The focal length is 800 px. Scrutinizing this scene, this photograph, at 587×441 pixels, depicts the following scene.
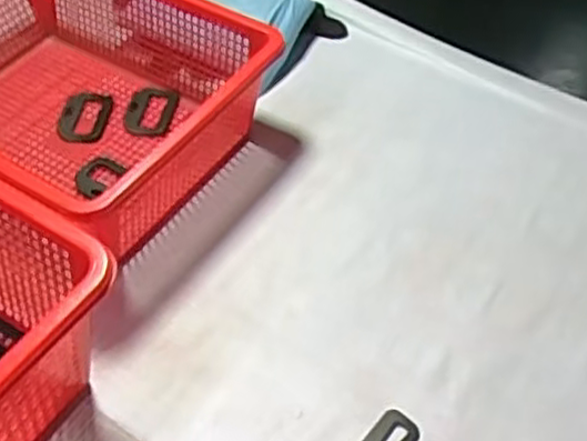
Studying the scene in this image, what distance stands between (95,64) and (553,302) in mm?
470

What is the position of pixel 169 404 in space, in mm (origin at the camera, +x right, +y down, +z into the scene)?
(-84, 125, 538)

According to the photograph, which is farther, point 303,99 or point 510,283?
point 303,99

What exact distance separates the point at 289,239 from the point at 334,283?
0.173 ft

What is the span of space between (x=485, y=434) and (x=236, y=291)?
203mm

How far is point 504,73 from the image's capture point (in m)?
0.766

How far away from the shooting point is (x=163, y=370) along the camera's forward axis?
1.819 feet

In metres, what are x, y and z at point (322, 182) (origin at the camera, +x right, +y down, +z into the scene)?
(0.024, -0.031, 0.666)

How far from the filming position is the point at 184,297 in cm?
59.9

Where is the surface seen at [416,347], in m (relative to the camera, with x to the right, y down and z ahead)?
(0.088, 0.090, 0.569)

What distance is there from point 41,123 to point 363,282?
13.47 inches

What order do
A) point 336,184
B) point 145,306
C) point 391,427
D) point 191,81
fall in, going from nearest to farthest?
point 391,427
point 145,306
point 336,184
point 191,81

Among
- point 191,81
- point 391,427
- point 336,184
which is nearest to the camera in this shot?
point 391,427

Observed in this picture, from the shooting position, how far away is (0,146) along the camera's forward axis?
0.721 m

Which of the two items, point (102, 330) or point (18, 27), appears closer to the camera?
point (102, 330)

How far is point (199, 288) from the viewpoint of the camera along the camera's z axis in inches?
23.83

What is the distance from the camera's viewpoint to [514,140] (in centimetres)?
71.7

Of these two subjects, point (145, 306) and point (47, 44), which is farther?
point (47, 44)

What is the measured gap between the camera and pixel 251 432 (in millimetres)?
526

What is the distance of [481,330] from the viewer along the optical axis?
1.906ft

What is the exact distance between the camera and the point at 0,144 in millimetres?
721

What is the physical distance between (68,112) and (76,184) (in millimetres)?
84

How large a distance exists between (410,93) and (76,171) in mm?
314
